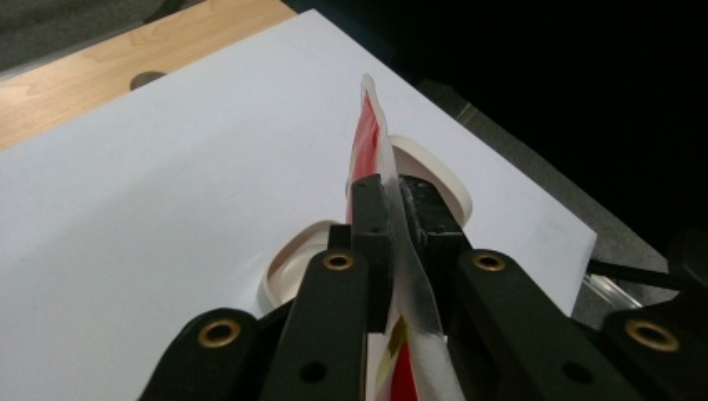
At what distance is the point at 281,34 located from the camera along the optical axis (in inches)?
18.57

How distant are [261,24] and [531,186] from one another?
42.4 cm

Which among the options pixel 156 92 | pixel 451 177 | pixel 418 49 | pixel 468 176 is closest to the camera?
pixel 451 177

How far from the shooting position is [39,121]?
1.128 feet

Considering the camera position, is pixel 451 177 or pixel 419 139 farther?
pixel 419 139

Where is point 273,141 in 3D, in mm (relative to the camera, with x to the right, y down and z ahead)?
(-87, -64, 388)

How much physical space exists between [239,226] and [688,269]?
44.1cm

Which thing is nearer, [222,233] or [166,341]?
[166,341]

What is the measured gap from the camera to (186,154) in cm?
35.0

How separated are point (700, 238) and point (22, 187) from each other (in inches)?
25.51

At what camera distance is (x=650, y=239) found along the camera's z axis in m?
1.185

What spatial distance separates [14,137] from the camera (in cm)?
32.9

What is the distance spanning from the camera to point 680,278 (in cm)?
36.4

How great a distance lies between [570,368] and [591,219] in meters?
1.621

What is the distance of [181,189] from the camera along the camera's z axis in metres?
0.332

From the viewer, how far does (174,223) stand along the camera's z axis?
316 mm

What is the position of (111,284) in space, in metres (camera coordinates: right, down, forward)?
(-0.188, 0.065, 0.278)

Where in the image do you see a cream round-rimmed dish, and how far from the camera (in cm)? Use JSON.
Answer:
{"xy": [446, 179], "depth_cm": 19.2}
